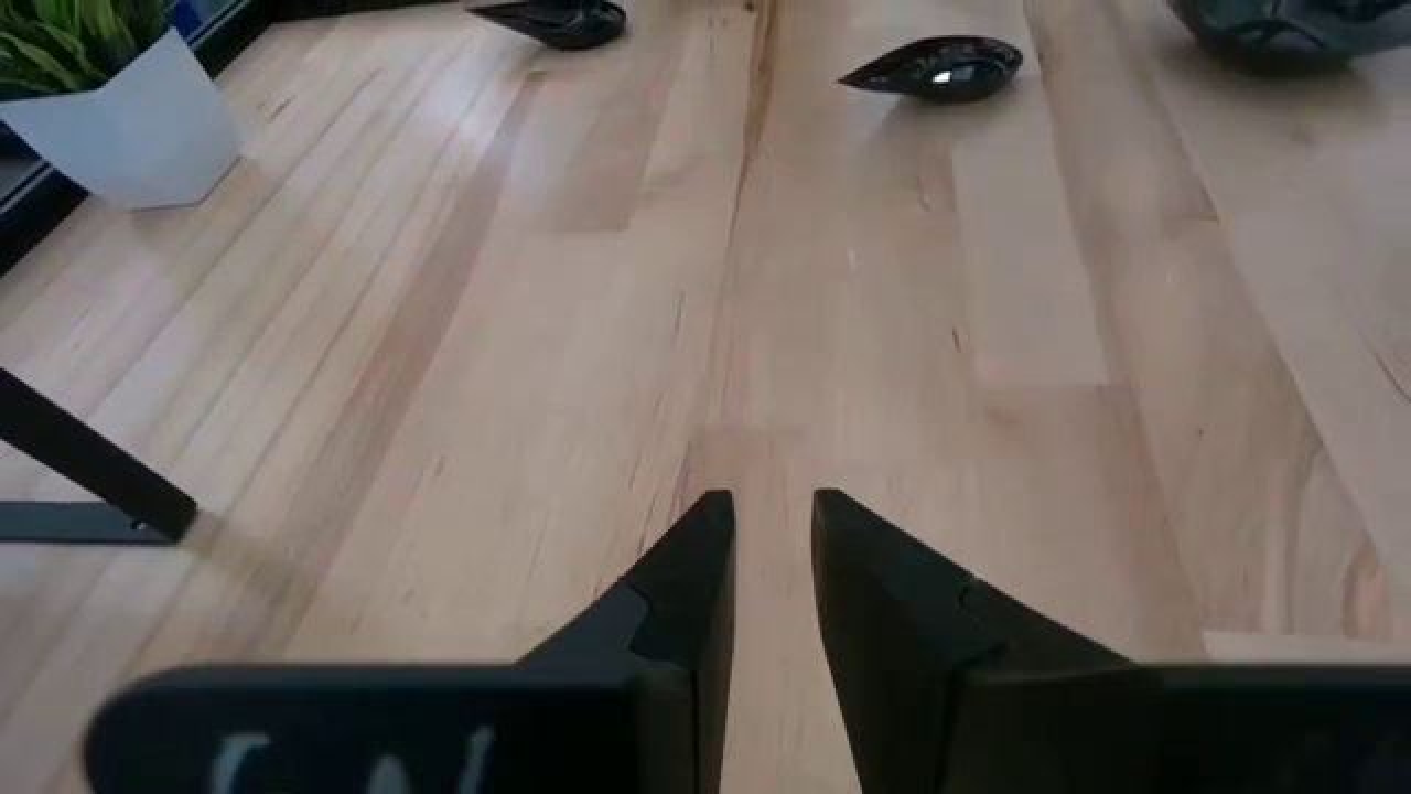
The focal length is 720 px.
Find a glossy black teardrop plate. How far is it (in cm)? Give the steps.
Position in the image: (953, 67)
Edge pixels: (858, 69), (1017, 69)
Span in pixels = 1017 - 858 = 159 px
Actual span ≈ 7.2 cm
Depth = focal length × actual span / span in pixels = 720 × 7.2 / 159 = 32.6 cm
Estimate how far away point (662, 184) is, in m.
0.33
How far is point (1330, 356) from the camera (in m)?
0.22
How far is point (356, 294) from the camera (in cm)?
31.3
